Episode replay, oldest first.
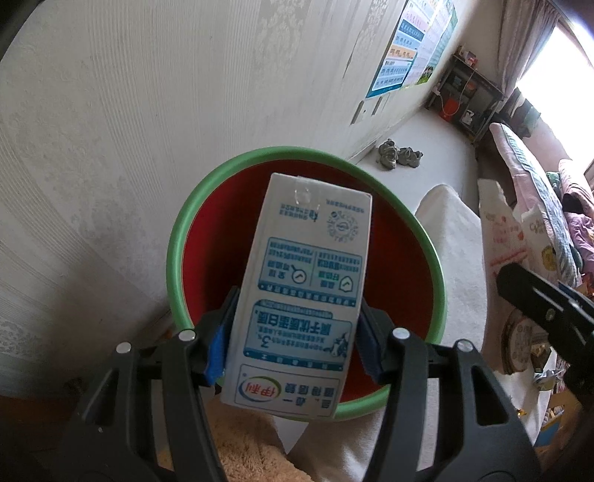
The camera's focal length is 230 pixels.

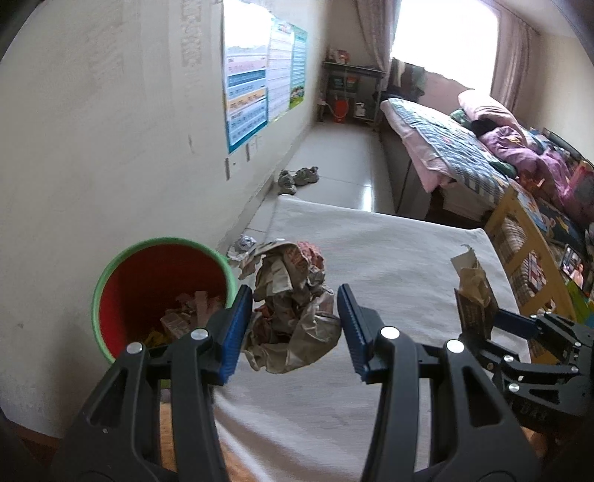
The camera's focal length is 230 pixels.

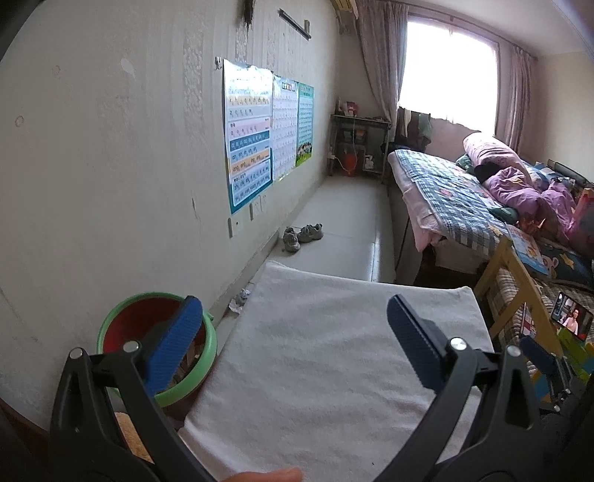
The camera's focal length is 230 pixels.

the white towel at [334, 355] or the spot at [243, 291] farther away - the spot at [243, 291]
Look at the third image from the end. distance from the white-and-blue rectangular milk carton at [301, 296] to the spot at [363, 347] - 3.5 centimetres
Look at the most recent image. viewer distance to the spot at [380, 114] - 240.6 centimetres
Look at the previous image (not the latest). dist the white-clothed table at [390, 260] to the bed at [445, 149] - 68.6 centimetres
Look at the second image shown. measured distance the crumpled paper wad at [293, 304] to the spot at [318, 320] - 1.6 centimetres
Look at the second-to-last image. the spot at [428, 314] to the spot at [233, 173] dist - 78.3 centimetres
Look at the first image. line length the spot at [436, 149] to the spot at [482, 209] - 165.2 centimetres
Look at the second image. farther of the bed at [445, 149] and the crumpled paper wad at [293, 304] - the bed
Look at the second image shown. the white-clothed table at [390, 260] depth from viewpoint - 37.4 centimetres
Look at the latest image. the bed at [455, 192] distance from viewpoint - 99.1 centimetres
